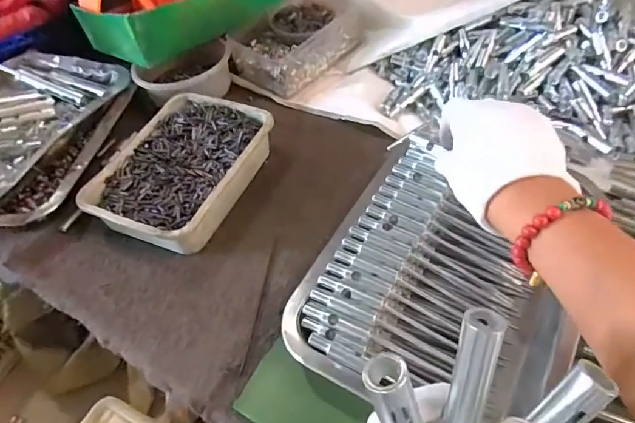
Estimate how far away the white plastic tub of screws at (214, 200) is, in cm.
46.6
